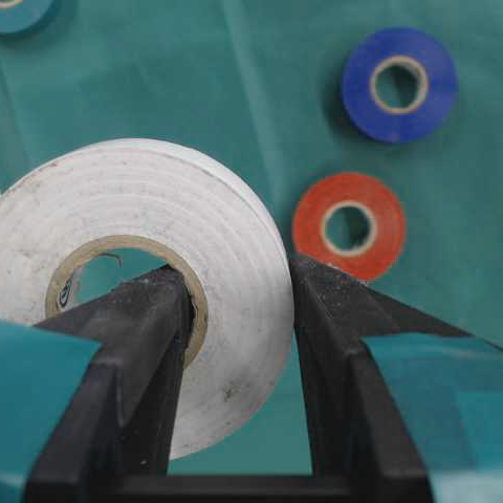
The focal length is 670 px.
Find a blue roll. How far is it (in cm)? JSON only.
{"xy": [405, 47], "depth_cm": 44.2}
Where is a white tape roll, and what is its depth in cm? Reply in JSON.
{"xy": [155, 196], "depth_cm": 14.1}
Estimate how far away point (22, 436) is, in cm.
7.3
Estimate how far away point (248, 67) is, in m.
0.464
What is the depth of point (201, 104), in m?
0.467
